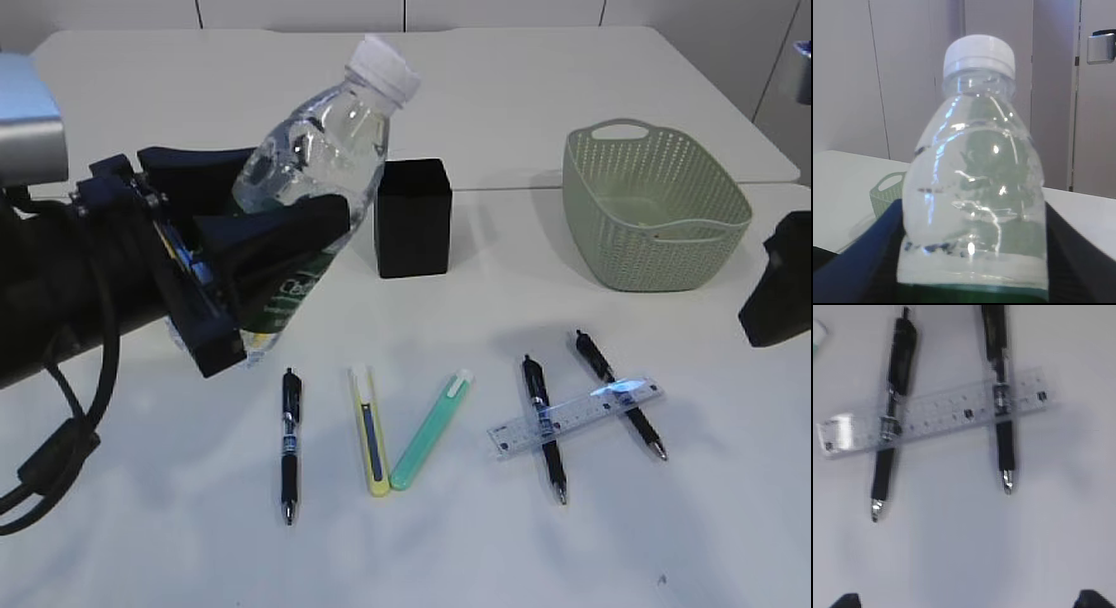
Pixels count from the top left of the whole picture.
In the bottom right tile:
<question>How far must I push the gripper forward so the fingertips line up with the ruler near 939,415?</question>
<answer>Looks like 208 mm.</answer>
<question>Estimate the left/right move needed to align the gripper with the ruler near 939,415.</question>
<answer>My estimate is 13 mm left.</answer>
